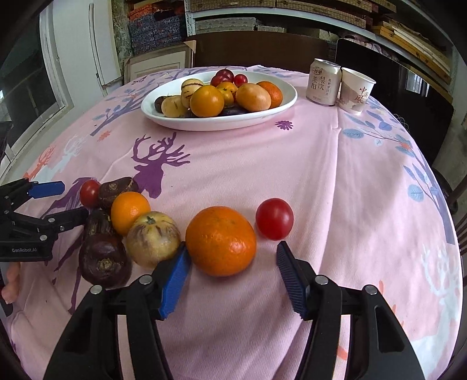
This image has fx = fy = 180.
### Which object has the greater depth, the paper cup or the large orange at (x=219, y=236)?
The paper cup

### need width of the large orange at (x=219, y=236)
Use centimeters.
4.2 cm

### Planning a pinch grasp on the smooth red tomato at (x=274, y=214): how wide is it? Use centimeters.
2.6 cm

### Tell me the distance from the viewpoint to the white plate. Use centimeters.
18.5 cm

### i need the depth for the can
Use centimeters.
24.2 cm

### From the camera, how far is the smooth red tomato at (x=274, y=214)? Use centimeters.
11.9 cm

